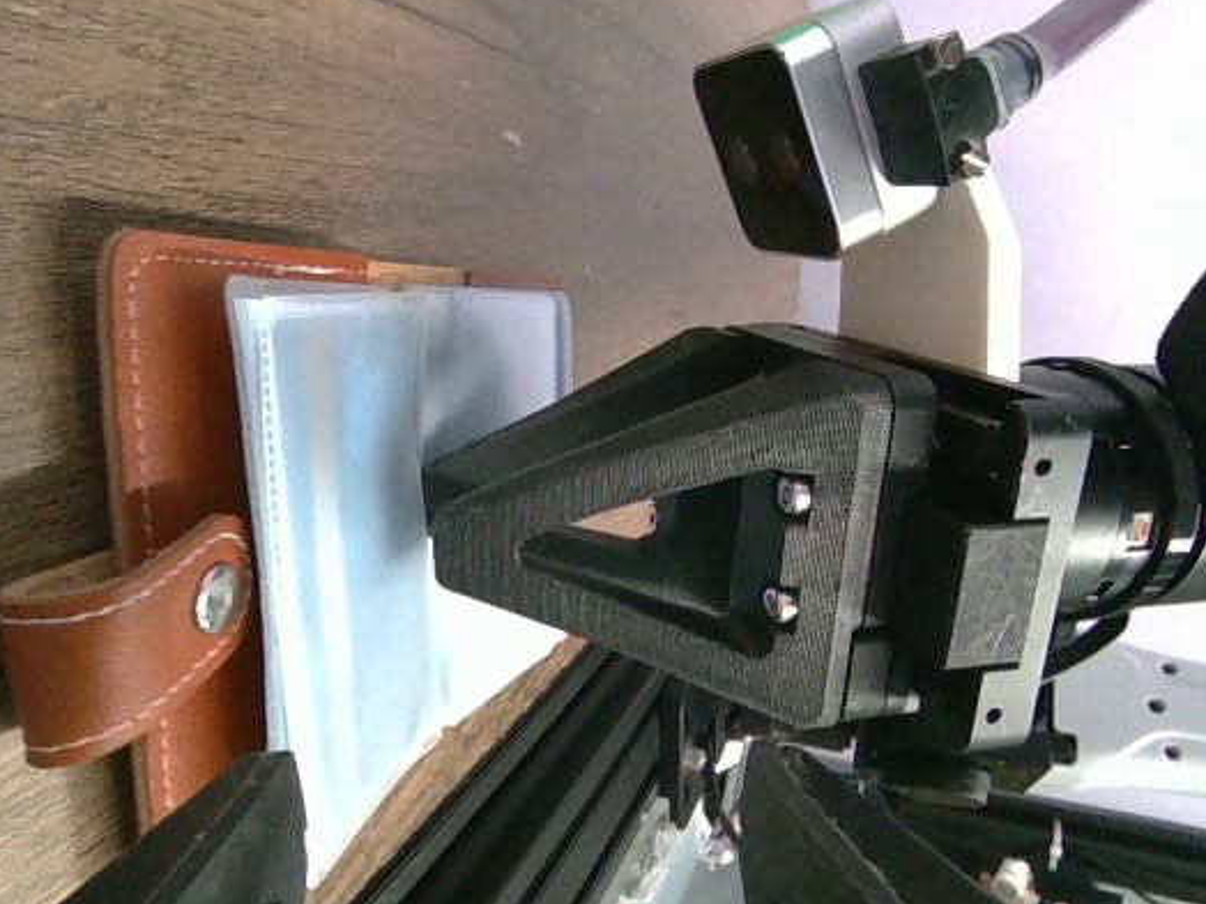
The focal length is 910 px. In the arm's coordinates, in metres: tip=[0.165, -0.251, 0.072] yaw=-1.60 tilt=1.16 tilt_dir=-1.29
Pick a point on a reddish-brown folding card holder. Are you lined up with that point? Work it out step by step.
Reddish-brown folding card holder: pixel (132, 645)
Where the gripper would land if lowered vertically: (167, 722)
Error right in the picture ≈ -0.004 m
Error up in the picture ≈ 0.012 m
Picture right, in the arm's axes = (cos(yaw), sin(yaw)) = (cos(-1.60), sin(-1.60)) = (-0.029, -1.000)
Picture up, in the arm's axes = (-sin(yaw), cos(yaw)) = (1.000, -0.029)
Move = error right * picture right + error up * picture up = -0.004 * (-0.029, -1.000) + 0.012 * (1.000, -0.029) = (0.012, 0.004) m
Goal = tip + move = (0.165, -0.251) + (0.012, 0.004) = (0.177, -0.247) m
Distance to move = sqrt(0.012^2 + 0.004^2) = 0.013 m
Lined up (within 0.02 m)? 0.013 < 0.02, so yes
